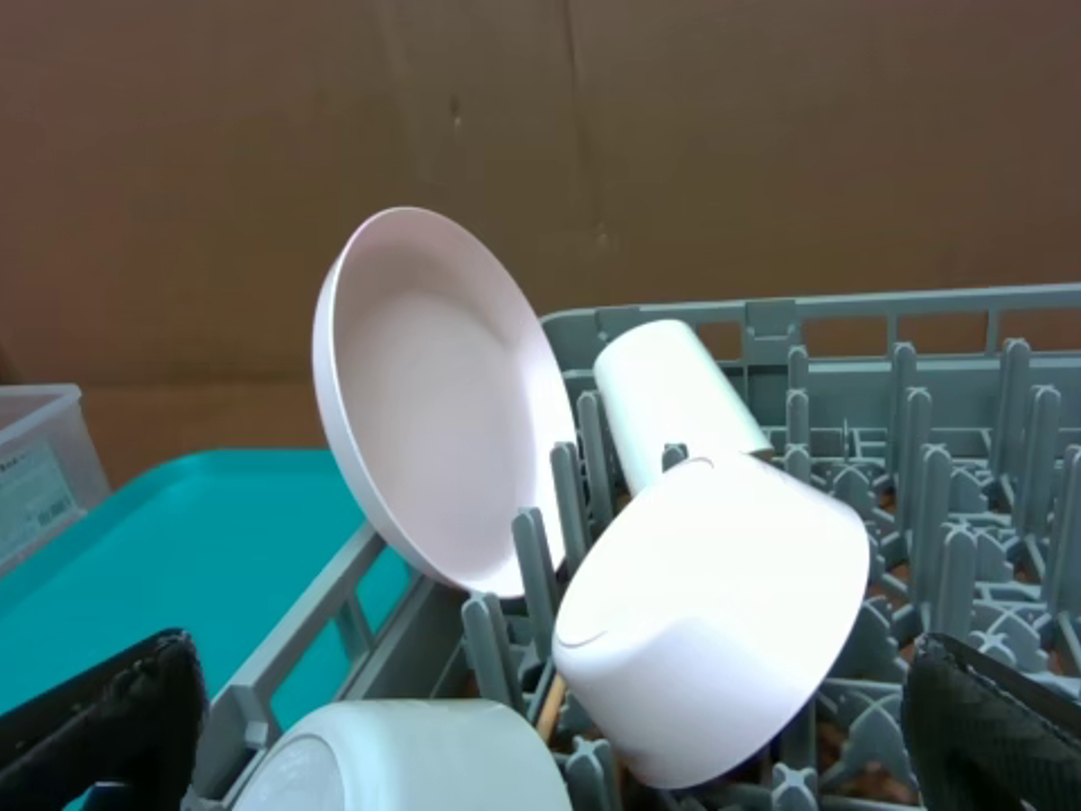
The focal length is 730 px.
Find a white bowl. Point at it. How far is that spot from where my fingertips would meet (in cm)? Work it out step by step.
Where the fingertips would meet: at (548, 671), depth ~ 9.5 cm
White bowl: at (719, 584), depth ~ 20.8 cm
Forward = object depth - fingertip depth = 20.8 - 9.5 = 11.3 cm
Right of the fingertips ~ 4.8 cm
Down from the fingertips ~ 1.7 cm
Total distance = sqrt(forward**2 + right**2 + down**2) = sqrt(11.3**2 + 4.8**2 + 1.7**2) = 12.4 cm
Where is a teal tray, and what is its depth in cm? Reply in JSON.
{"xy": [203, 548], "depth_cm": 48.1}
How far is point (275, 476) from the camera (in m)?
0.56
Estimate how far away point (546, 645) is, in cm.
31.6
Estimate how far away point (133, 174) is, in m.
0.70
